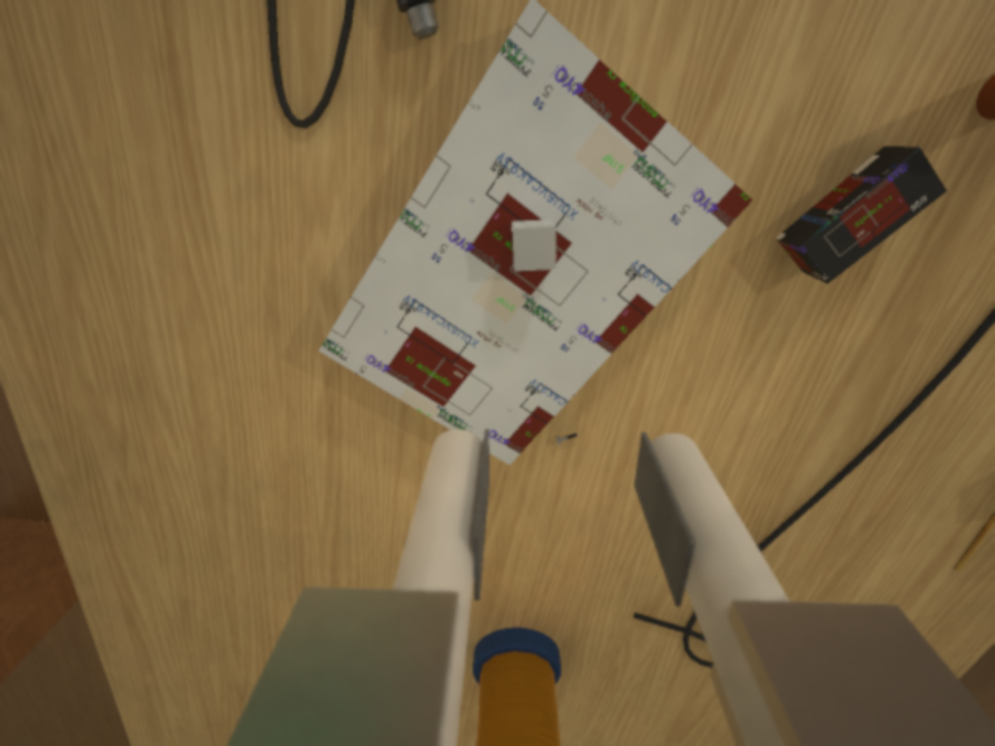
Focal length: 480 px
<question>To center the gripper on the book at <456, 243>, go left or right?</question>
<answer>It's left for the book at <456, 243>.</answer>
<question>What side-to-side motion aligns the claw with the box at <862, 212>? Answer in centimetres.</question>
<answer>Maybe 18.3 centimetres to the right.</answer>
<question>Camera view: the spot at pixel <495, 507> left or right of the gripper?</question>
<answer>Left, as far as I can tell.</answer>
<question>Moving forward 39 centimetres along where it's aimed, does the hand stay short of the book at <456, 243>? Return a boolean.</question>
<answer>False</answer>
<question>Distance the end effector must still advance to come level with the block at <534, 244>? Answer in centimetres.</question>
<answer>Close to 16.7 centimetres.</answer>
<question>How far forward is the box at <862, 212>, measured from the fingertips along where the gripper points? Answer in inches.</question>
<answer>About 7.8 inches along the axis.</answer>
